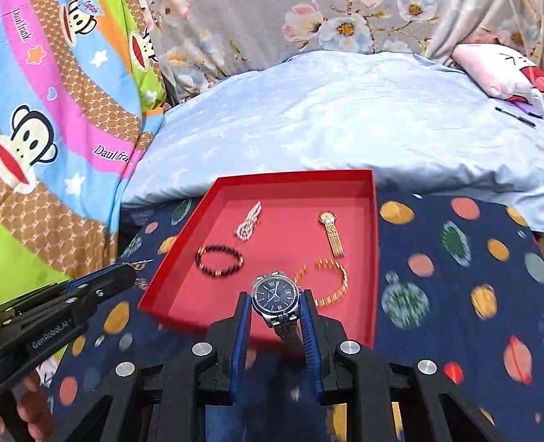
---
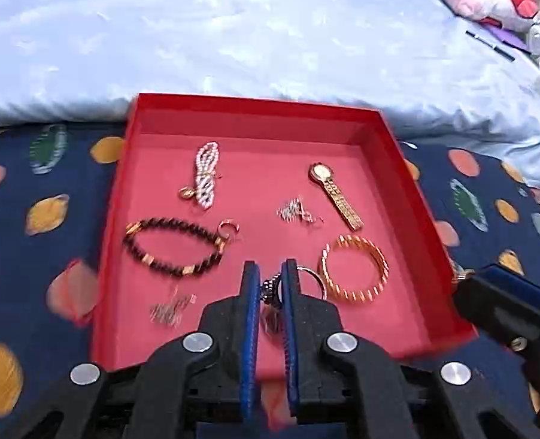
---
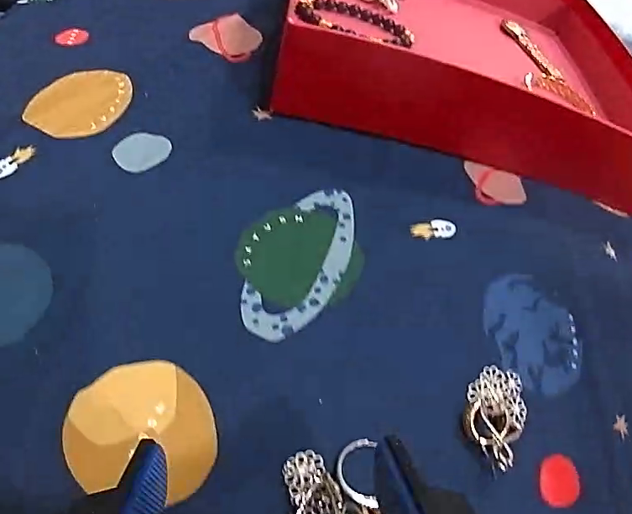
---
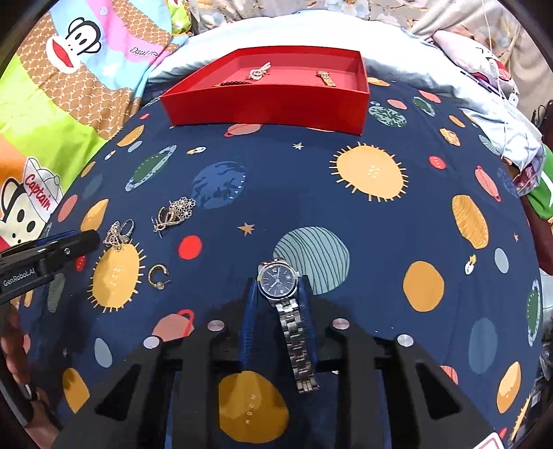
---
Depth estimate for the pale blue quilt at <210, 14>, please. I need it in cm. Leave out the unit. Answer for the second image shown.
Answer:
44.0
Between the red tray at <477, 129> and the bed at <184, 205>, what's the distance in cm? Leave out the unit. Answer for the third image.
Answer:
13.8
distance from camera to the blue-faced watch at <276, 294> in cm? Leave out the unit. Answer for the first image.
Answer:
12.1
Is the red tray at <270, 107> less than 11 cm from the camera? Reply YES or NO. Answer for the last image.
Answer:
NO.
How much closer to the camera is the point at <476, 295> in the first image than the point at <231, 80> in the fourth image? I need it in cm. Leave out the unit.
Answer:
10.4
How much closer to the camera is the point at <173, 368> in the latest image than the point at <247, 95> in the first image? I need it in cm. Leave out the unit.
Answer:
73.7
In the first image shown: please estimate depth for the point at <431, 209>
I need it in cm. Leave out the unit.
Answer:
30.9
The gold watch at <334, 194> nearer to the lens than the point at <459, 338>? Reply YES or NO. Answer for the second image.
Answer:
NO.
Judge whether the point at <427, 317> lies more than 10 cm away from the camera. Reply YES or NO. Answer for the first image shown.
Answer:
YES.
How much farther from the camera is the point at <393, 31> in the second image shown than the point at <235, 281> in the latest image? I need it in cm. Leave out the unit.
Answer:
41.9
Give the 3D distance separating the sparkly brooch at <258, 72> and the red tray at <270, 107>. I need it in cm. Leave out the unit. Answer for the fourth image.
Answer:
18.2
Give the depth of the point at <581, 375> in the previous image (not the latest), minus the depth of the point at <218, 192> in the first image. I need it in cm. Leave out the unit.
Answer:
-21.4
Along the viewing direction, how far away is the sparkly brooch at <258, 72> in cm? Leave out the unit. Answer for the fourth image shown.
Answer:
29.3
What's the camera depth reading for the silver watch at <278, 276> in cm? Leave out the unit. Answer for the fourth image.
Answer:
12.0
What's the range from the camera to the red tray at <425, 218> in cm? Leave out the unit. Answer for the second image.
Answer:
28.2
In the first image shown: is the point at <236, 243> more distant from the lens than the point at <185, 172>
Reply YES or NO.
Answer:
NO.
